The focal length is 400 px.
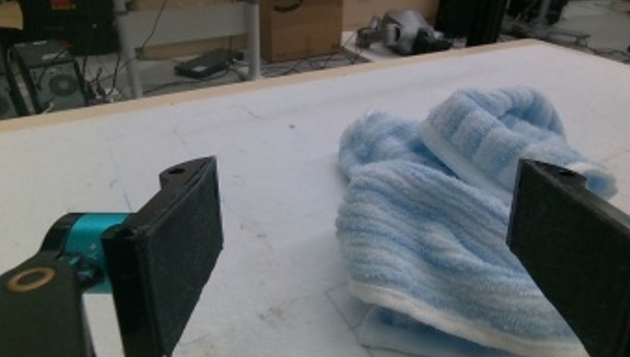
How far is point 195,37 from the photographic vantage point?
1.897 meters

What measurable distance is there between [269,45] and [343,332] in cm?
244.9

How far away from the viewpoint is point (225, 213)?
0.255 metres

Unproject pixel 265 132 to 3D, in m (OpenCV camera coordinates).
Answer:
(-0.042, -0.040, 0.348)

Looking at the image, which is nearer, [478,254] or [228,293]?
[478,254]

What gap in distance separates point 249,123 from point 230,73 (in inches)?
79.67

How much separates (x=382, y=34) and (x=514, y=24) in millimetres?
1383

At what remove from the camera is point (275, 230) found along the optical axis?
244 mm

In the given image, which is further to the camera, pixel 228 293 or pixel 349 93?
pixel 349 93

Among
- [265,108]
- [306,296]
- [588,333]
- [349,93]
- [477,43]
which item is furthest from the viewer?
[477,43]

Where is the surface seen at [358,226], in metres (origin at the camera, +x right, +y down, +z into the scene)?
(0.019, 0.021, 0.179)

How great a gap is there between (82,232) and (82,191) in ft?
0.724

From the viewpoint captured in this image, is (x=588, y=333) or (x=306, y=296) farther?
(x=306, y=296)

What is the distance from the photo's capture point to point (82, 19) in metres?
2.124

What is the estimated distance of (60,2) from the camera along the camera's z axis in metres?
2.062

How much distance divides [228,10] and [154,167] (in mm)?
1824

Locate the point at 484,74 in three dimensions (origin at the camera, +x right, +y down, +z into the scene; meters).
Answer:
(0.217, -0.133, 0.502)

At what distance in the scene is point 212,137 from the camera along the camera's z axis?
0.335m

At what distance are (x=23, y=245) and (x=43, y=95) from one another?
1.450 meters

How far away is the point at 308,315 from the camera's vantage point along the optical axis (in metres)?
0.194

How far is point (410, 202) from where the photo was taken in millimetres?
183

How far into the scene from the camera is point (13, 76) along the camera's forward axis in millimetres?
1304

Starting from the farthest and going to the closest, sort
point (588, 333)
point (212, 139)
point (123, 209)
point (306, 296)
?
point (212, 139) → point (123, 209) → point (306, 296) → point (588, 333)
